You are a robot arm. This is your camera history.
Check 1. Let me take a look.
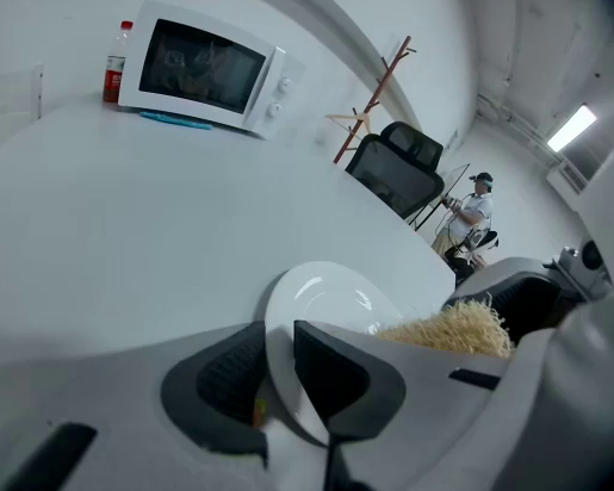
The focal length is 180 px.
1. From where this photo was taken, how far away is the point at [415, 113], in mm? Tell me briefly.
It's roughly 1377 mm from the lens.
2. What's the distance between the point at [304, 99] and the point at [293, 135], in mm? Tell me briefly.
Best guess: 230 mm.
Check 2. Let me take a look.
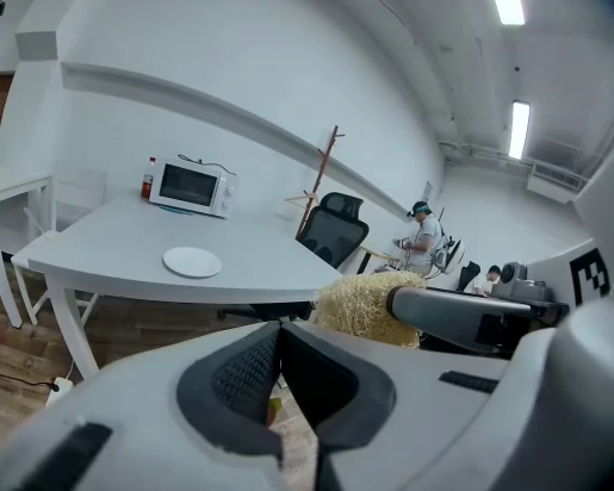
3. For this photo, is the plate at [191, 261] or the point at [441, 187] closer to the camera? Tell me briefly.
The plate at [191, 261] is closer to the camera.
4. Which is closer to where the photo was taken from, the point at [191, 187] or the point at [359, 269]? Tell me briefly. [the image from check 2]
Pretty sure it's the point at [191, 187].
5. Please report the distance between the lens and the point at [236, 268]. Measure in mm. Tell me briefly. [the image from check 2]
About 483 mm from the camera.
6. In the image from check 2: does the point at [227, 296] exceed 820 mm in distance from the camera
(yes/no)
No.
